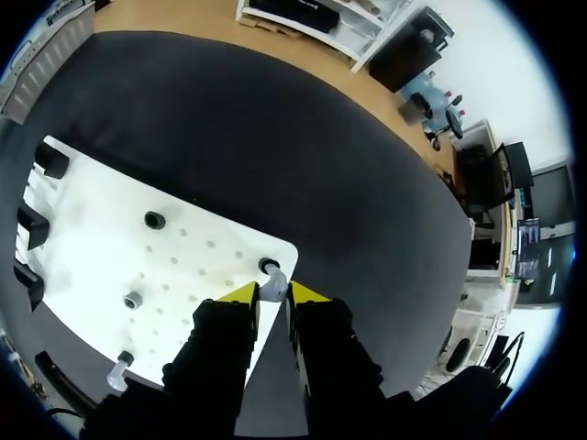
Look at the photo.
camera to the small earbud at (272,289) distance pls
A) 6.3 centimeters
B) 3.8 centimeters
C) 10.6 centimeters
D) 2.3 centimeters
C
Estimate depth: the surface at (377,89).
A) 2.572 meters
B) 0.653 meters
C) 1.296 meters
C
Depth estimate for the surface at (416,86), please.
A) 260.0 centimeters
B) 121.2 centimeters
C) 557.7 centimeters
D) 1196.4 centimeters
B
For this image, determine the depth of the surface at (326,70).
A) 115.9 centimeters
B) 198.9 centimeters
A
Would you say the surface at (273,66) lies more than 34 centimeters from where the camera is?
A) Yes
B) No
B
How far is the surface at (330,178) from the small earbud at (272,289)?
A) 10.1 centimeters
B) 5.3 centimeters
A
